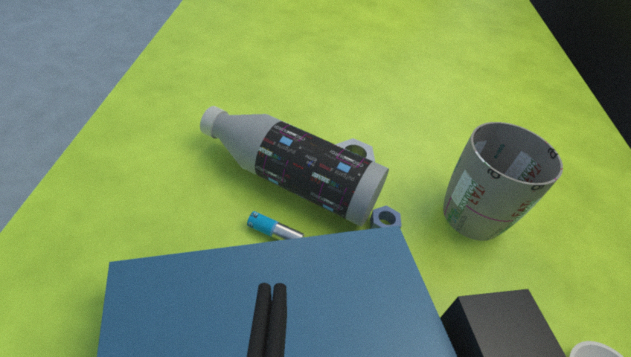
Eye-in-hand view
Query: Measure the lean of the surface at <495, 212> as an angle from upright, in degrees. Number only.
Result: 4
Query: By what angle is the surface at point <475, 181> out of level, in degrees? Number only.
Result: 89
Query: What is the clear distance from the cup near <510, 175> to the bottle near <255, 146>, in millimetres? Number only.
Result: 58
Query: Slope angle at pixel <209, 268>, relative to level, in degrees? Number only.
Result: 0
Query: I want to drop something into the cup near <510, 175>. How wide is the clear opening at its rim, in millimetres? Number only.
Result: 72
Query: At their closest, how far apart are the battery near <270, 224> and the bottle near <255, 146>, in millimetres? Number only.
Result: 30
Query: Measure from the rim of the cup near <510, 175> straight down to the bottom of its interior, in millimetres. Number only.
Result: 85
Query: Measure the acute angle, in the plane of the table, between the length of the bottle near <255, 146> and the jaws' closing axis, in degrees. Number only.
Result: 28
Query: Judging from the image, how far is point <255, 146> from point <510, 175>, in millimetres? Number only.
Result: 244
